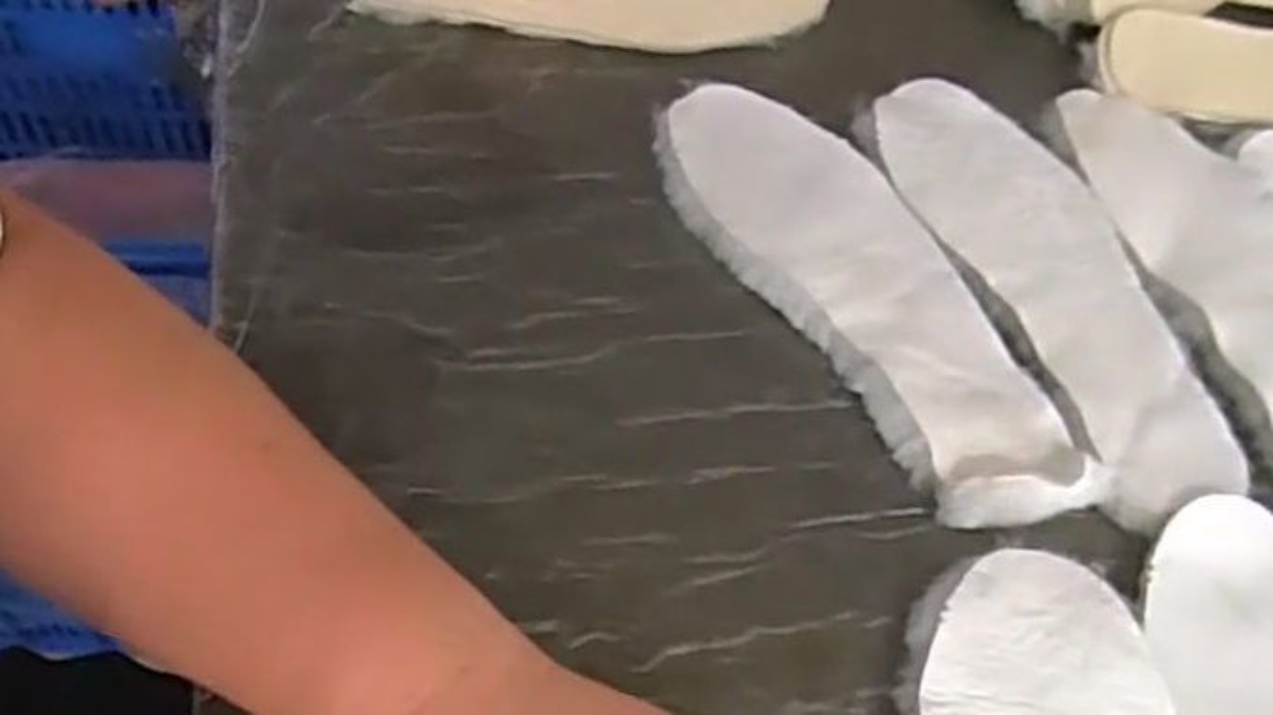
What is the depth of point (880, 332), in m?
0.529
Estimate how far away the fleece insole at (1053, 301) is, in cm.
55.3
